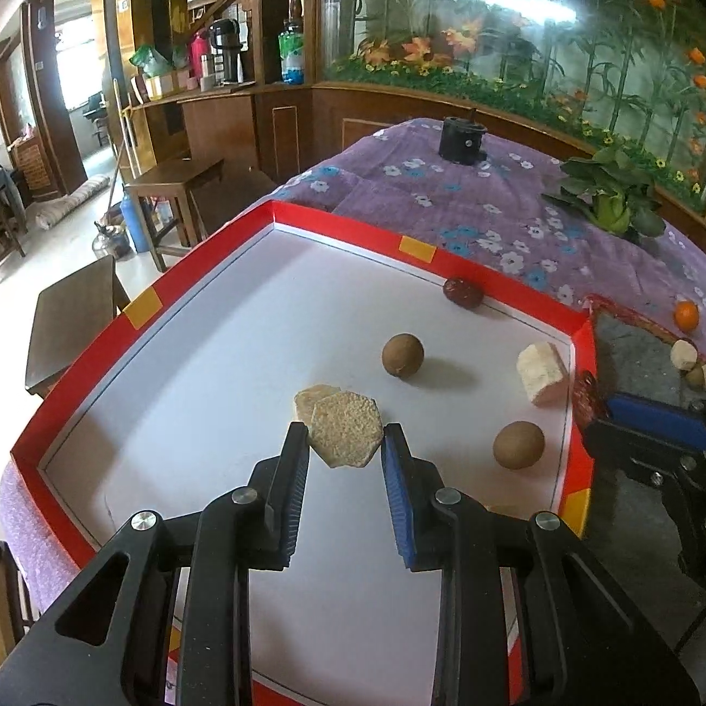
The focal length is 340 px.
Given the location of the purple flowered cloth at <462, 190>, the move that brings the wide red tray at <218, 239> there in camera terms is 23 centimeters right, 11 centimeters up and 12 centimeters forward.
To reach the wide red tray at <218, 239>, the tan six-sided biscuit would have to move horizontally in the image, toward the left.
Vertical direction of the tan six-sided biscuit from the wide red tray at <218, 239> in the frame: down
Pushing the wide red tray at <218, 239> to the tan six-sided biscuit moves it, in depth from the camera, closer
